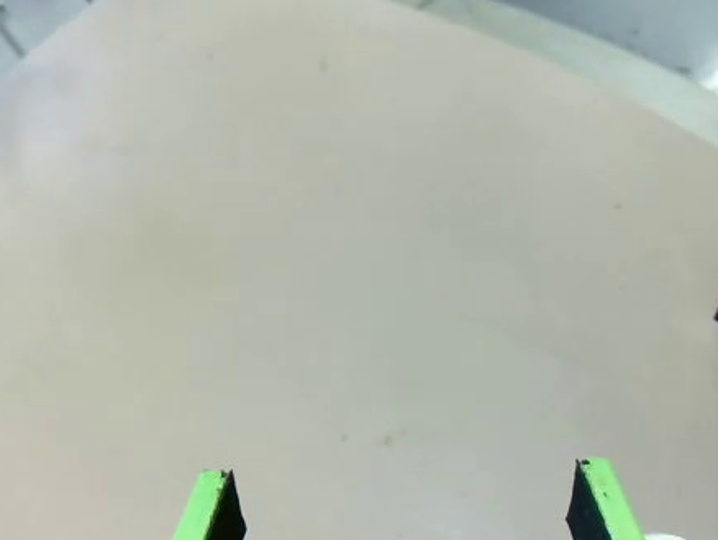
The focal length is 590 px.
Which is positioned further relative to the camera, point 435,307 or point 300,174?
point 300,174

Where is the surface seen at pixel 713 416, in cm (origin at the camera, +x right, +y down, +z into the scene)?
(19.2, 7.5, 27.5)

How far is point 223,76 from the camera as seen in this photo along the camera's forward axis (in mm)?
587

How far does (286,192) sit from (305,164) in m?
0.03

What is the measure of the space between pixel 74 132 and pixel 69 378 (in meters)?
0.34

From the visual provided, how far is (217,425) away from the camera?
359mm

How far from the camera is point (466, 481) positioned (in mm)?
297

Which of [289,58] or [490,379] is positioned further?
[289,58]

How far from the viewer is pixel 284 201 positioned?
453 millimetres

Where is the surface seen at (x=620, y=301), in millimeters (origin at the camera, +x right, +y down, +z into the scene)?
(155, 16, 330)

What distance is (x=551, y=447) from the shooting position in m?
0.29

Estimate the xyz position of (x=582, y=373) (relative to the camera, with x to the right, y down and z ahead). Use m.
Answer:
(0.125, 0.056, 0.313)

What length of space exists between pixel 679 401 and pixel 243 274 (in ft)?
0.98

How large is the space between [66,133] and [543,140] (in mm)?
525

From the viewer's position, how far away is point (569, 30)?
73.41 inches

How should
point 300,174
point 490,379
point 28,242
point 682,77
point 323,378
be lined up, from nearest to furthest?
point 490,379 < point 323,378 < point 300,174 < point 28,242 < point 682,77

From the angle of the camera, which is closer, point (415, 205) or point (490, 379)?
point (490, 379)

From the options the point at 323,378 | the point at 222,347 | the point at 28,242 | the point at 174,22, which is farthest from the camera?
the point at 174,22

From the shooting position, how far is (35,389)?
16.67 inches

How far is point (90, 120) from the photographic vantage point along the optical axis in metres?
0.63

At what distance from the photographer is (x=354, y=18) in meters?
0.58

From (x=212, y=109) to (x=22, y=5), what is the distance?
174.41 inches

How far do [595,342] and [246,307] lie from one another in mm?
229
